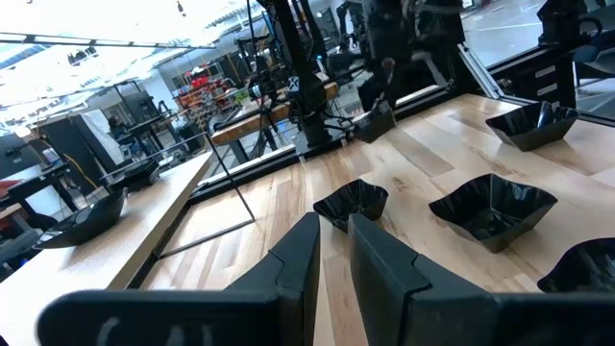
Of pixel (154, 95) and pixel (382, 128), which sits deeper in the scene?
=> pixel (154, 95)
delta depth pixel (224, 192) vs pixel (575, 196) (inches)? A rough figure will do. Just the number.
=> 19
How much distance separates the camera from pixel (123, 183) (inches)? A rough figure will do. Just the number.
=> 18
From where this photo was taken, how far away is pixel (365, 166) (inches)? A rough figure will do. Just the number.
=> 23
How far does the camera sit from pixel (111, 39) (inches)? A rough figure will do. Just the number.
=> 160
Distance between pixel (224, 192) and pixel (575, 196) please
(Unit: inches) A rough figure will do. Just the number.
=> 27
